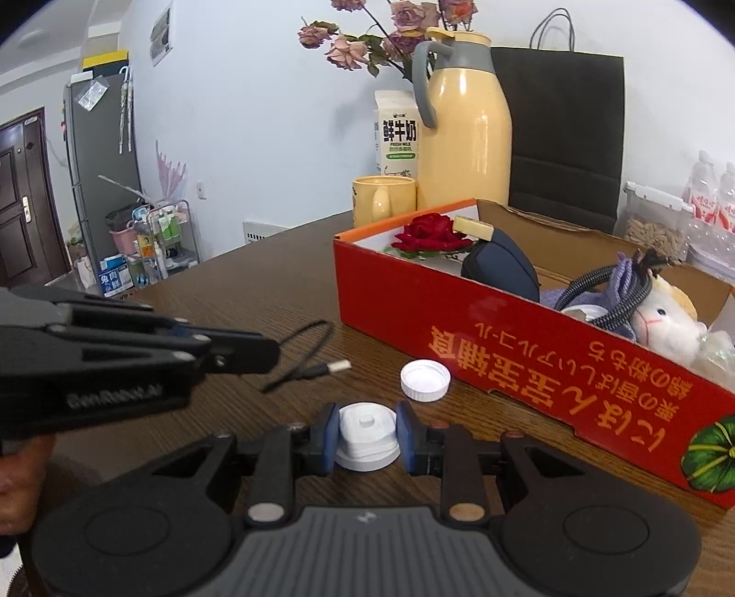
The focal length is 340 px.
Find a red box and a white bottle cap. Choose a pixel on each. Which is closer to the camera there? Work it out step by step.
Red box: at (629, 401), depth ≈ 13.0 cm
White bottle cap: at (425, 380), depth ≈ 20.3 cm
Depths: 13.0 < 20.3
Closer to the camera: red box
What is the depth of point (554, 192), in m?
0.45
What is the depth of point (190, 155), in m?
1.35
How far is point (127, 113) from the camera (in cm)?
167.1
